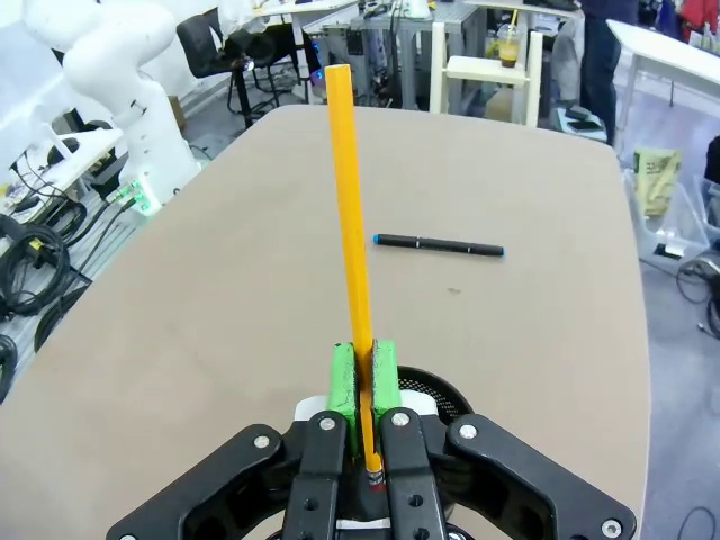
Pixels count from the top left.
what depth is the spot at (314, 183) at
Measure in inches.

20.1 inches.

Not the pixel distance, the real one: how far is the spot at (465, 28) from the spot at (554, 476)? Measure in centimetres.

219.1 centimetres.

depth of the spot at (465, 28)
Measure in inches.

69.3 inches.

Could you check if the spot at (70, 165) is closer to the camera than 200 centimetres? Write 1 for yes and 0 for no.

1

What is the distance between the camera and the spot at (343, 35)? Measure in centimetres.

241.1 centimetres.

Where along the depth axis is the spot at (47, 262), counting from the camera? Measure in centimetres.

66.1 centimetres.

